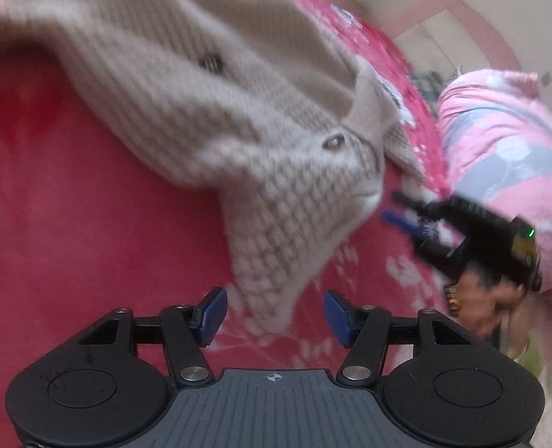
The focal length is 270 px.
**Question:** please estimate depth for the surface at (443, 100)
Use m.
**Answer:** 0.861 m.

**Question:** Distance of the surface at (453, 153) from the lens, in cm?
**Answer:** About 73.7 cm from the camera.

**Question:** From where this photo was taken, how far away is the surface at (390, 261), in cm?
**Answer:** Close to 31.5 cm.

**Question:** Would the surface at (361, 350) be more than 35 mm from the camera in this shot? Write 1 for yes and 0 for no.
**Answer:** 1

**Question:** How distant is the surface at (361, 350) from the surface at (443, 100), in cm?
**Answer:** About 114.8 cm.

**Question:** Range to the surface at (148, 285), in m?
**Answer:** It's roughly 0.146 m from the lens.

